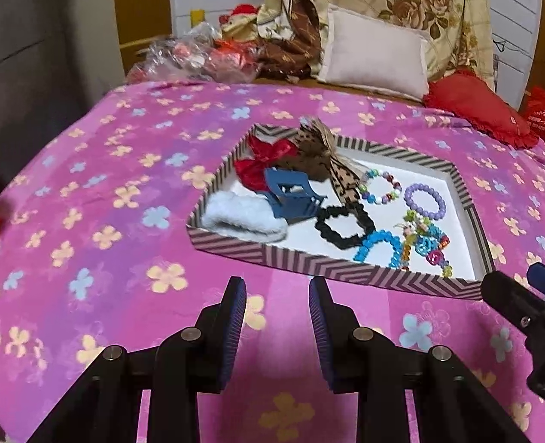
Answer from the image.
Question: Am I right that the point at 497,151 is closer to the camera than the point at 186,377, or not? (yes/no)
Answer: No.

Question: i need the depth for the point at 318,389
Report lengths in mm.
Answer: Maybe 177 millimeters.

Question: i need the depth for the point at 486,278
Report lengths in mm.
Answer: Somewhere near 106 millimeters.

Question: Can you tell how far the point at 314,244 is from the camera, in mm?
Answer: Its depth is about 279 millimeters.

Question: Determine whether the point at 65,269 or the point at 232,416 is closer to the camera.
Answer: The point at 232,416, by the look of it.

